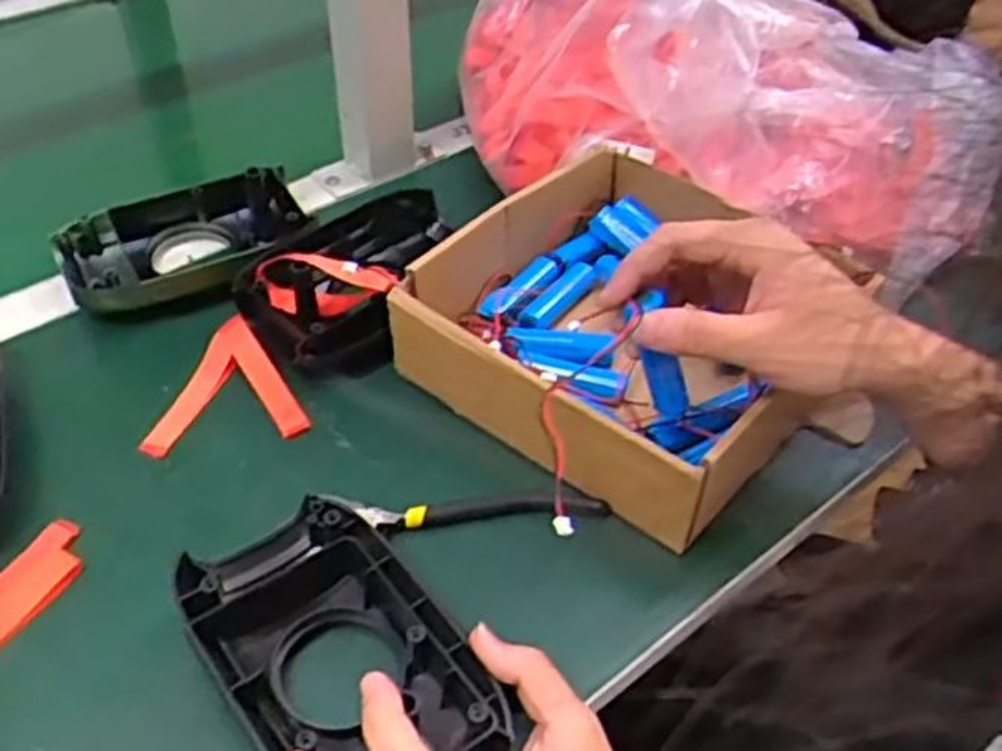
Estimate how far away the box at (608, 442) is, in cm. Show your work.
Edges: (493, 205), (700, 536)
Physical size ≈ 23.2 cm
Size in the image = √((700 - 493)² + (536 - 205)²) = 390 px
Focal length ≈ 950 px
Depth = focal length · physical size / size in the image = 950 · 23.2 / 390 = 56.5 cm
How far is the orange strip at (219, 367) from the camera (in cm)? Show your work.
Edges: (138, 450), (273, 362)
Physical size ≈ 9.4 cm
Size in the image = √((273 - 138)² + (450 - 362)²) = 161 px
Depth = focal length · physical size / size in the image = 950 · 9.4 / 161 = 55.5 cm
